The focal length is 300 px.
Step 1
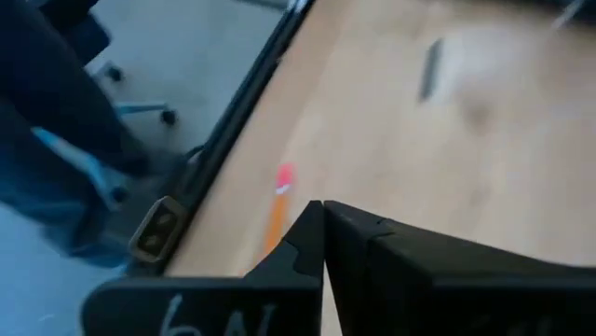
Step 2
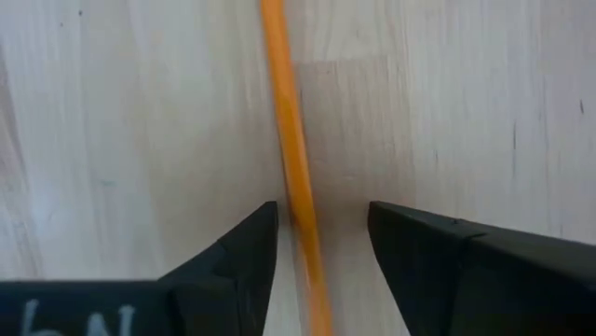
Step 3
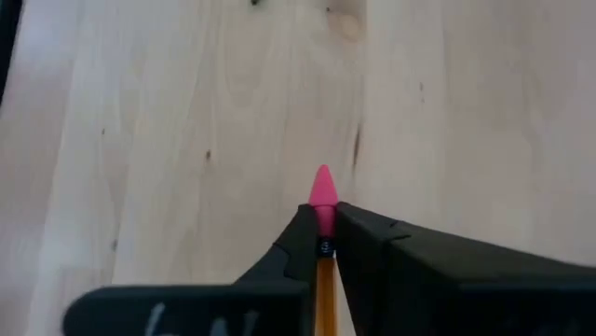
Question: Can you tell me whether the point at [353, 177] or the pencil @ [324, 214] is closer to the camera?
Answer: the pencil @ [324, 214]

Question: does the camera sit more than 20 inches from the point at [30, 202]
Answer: nope

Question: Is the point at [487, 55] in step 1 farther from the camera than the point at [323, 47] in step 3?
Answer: yep

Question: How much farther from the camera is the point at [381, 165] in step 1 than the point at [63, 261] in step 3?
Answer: 4.5 inches

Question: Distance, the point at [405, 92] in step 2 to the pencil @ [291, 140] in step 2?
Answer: ~1.6 inches

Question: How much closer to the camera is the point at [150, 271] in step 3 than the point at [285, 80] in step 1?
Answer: 6.8 inches

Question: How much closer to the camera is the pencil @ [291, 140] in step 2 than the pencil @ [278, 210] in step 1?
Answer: 6.8 inches

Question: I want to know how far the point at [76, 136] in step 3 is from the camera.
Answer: ~7.4 inches

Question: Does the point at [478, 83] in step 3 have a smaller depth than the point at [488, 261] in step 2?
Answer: nope

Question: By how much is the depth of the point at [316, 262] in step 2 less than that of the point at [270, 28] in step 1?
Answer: 12.9 inches

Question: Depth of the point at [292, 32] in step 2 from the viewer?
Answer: ~3.8 inches

